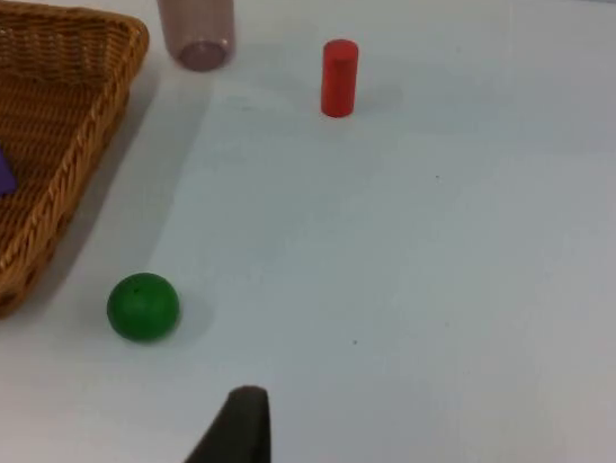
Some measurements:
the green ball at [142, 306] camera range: 16 in
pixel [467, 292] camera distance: 19 in
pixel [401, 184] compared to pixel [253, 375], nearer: Pixel [253, 375]
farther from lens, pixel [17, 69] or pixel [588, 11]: Pixel [588, 11]
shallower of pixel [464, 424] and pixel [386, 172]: Pixel [464, 424]
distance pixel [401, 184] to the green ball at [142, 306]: 9 in
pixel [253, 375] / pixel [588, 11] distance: 21 in
